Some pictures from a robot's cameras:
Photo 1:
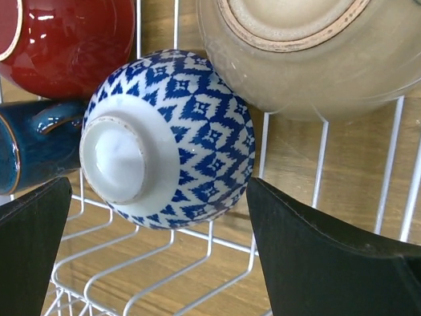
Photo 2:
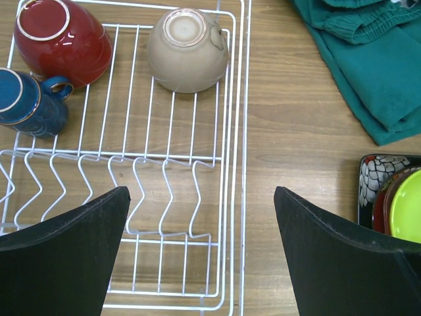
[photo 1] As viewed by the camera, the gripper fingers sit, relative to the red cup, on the right.
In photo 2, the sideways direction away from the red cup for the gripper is right.
